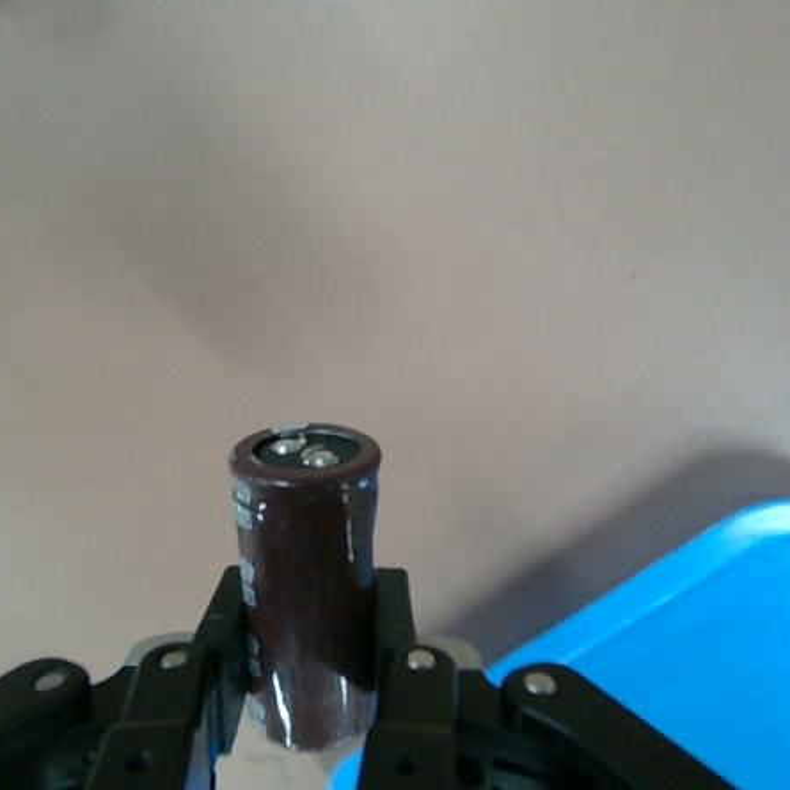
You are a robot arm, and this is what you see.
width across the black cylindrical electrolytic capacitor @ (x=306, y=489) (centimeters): 2.5
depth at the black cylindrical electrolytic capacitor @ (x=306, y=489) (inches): 4.9
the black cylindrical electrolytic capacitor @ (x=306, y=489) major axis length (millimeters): 65
